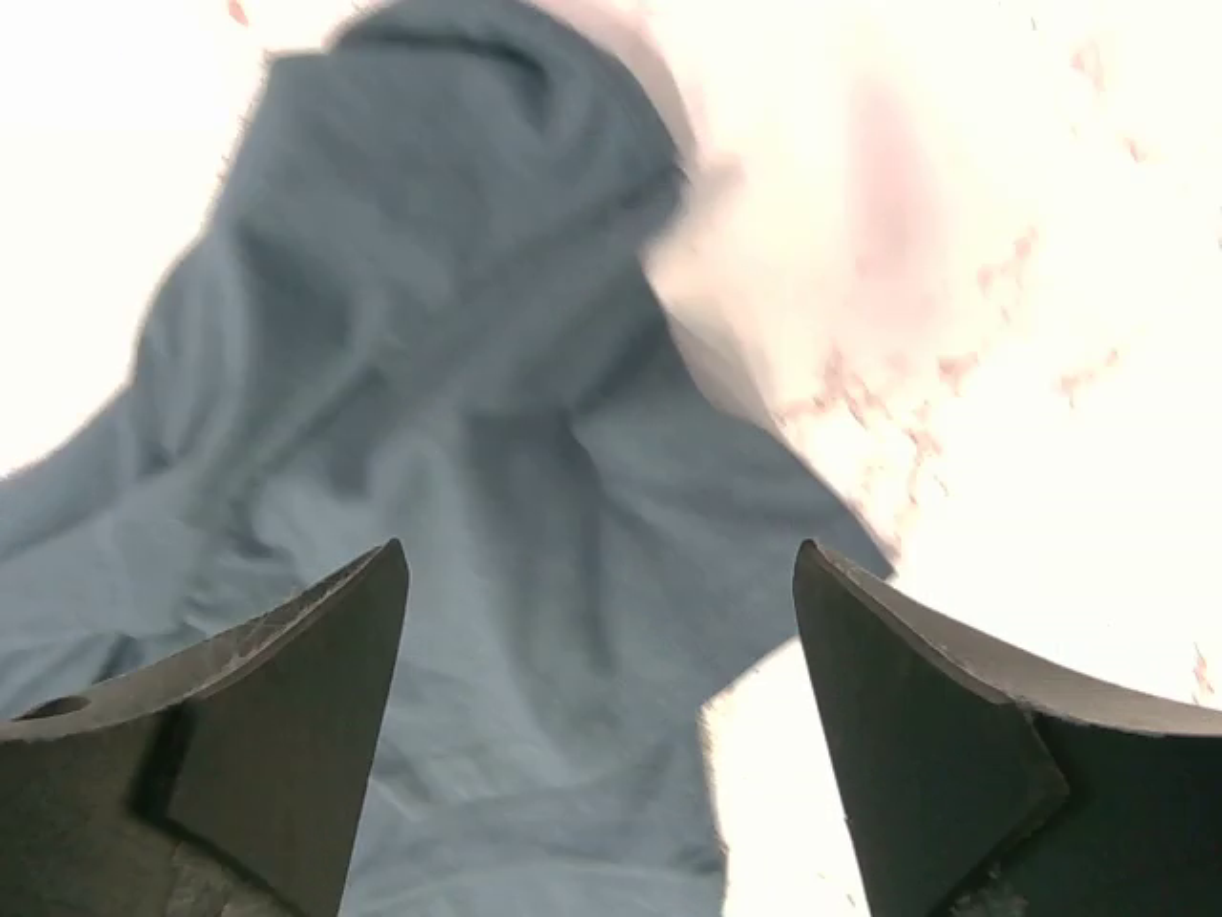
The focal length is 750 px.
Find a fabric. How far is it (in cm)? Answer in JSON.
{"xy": [405, 342], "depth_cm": 21.6}
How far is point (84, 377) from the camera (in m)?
0.287
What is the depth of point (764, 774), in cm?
23.3
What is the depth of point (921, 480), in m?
0.199
